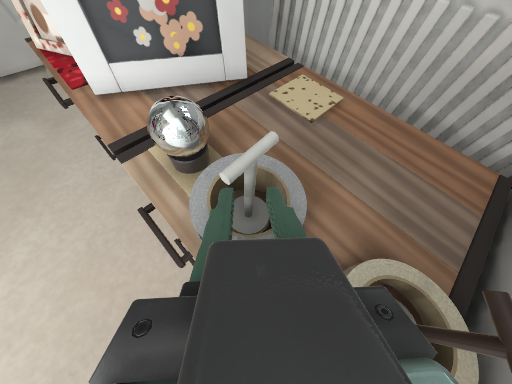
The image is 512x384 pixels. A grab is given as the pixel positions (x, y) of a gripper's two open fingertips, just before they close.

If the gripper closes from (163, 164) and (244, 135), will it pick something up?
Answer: No

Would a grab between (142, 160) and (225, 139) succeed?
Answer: No

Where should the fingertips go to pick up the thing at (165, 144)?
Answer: [[137, 139], [218, 118]]

